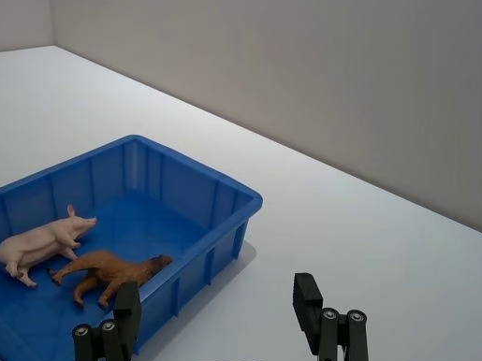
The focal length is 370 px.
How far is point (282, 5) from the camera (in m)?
0.524
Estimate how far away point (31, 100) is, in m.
0.634
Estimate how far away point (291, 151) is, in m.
0.587
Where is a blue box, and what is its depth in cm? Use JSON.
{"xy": [156, 202], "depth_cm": 43.7}
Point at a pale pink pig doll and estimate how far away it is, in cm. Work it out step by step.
Position in the image: (23, 250)
Edges: (8, 271), (83, 218)
Apparent size = sqrt((83 - 8)^2 + (271 - 218)^2) = 92 px
Actual size: about 8.2 cm
Depth = focal length * actual size / apparent size = 370 * 8.2 / 92 = 33.0 cm
